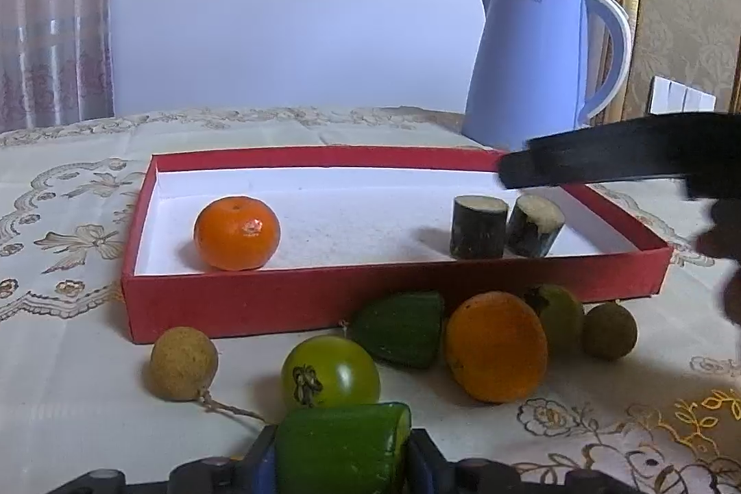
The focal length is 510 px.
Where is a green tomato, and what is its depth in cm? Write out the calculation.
Position in the image: (325, 372)
Edges: (281, 376), (375, 366)
Apparent size = sqrt((375 - 281)**2 + (376 - 366)**2) = 95 px
Real size ~ 3.2 cm
Depth = focal length * real size / apparent size = 510 * 3.2 / 95 = 17.2 cm
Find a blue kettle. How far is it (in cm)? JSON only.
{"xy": [527, 90], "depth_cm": 54.7}
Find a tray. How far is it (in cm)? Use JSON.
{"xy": [363, 217], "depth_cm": 34.7}
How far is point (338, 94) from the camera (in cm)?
118.4
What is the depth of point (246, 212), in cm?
25.7
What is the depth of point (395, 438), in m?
0.132
